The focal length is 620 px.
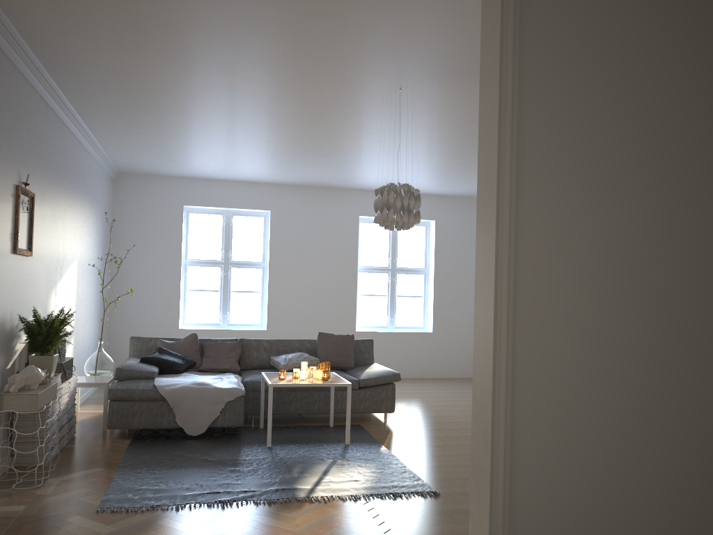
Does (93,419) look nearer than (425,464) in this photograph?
No

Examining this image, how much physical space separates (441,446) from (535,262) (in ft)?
11.5

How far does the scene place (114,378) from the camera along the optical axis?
5.29 metres

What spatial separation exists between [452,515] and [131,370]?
3.13 metres

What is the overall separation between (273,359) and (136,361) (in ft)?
4.34

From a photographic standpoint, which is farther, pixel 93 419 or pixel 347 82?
pixel 93 419

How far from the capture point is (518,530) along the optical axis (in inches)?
75.0

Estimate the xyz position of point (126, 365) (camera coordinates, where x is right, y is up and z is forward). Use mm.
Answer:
(-2012, -770, 5398)

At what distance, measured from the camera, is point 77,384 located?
5.14 m

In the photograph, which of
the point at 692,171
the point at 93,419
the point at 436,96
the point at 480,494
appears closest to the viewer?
the point at 480,494

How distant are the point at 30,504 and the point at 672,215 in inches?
140

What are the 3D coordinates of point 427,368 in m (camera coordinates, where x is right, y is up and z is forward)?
(1.08, -1.39, 9.37)

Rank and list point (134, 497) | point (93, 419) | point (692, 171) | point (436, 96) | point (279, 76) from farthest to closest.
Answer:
point (93, 419) > point (436, 96) > point (279, 76) > point (134, 497) > point (692, 171)

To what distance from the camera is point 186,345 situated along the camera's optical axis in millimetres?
6218

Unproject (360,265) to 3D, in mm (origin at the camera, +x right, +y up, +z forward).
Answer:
(58, 175, 9389)

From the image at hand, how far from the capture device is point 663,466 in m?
2.03

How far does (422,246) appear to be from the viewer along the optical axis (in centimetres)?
966

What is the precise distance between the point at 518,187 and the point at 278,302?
7147 millimetres

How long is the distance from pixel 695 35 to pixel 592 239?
0.81m

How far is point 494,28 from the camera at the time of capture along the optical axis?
197 cm

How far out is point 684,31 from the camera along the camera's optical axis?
209cm

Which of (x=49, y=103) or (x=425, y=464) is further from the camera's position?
(x=49, y=103)

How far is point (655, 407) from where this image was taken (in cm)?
203
